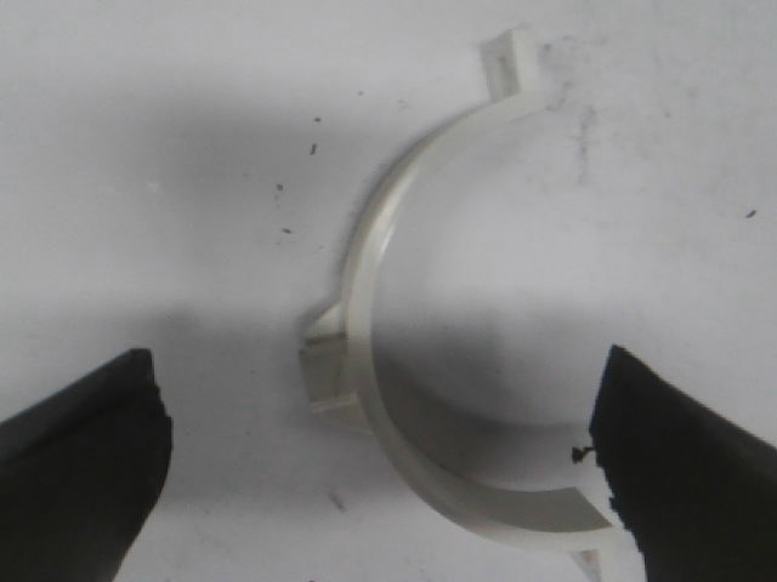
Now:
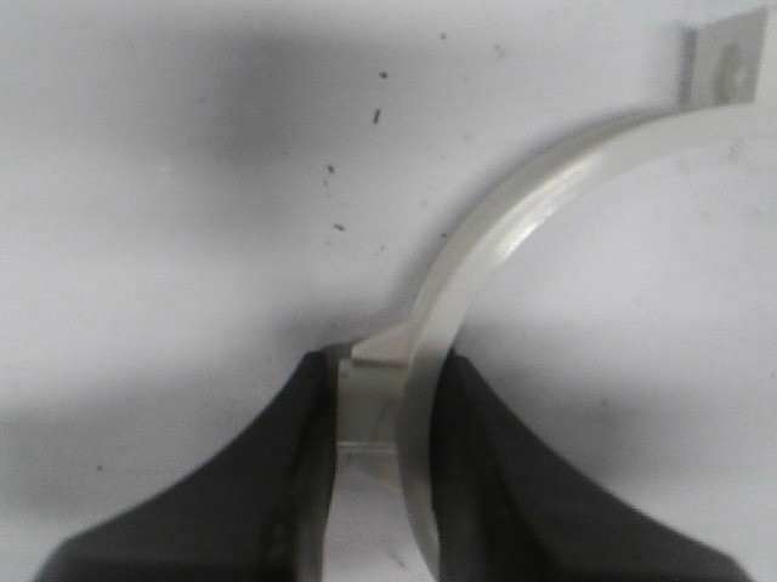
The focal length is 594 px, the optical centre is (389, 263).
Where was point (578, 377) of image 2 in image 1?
[476, 348]
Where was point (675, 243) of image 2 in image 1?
[544, 243]
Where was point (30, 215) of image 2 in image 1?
[53, 223]
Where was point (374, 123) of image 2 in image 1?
[312, 153]
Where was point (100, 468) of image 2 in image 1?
hidden
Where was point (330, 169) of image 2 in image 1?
[279, 187]
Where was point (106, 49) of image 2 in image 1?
[113, 102]
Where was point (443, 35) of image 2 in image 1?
[361, 93]
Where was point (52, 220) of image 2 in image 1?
[69, 226]
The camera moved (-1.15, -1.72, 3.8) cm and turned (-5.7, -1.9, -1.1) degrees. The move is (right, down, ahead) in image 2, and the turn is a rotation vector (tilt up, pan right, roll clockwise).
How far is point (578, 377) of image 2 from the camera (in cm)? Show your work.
Same point in image 1: (476, 348)
Lens distortion: small
With the camera's turn undone = (476, 348) rotated by (5.7, 1.9, 1.1) degrees = (494, 290)
Shift in y = 290 - 377 = -87 px
Pixels from centre = 290 - 263 = 27 px
Depth = (focal length · move down - pixels from centre · move ahead) / shift = (594 · (-1.72) - 27 · 3.8) / (-87) = (-1021.68 - 102.6) / (-87) = -1124.28 / (-87) = 12.9 cm
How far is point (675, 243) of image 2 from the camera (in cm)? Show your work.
Same point in image 1: (544, 243)
Lens distortion: small
With the camera's turn undone = (544, 243) rotated by (5.7, 1.9, 1.1) degrees = (568, 186)
Shift in x = 568 - 675 = -107 px
Pixels from centre = 568 - 389 = 179 px
Depth = (focal length · move right - pixels from centre · move ahead) / shift = (594 · (-1.15) - 179 · 3.8) / (-107) = (-683.1 - 680.2) / (-107) = -1363.3 / (-107) = 12.7 cm
